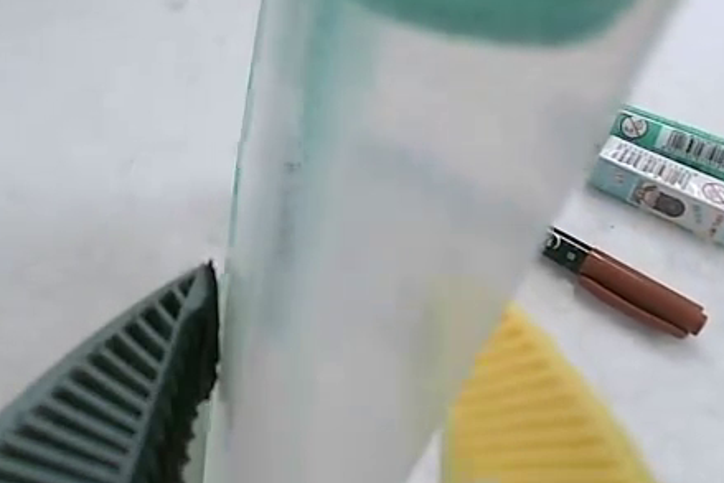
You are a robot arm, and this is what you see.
What's the minimum gripper opening that fits around the brown pen at (629, 286)? Measure in meters. approx. 0.014 m
Camera-to-small teal-and-white pack at (675, 180) range? Measure in meters. approx. 0.278 m
Can you tell how far the brown pen at (629, 286) is from the camera? Measure in meters. approx. 0.251 m
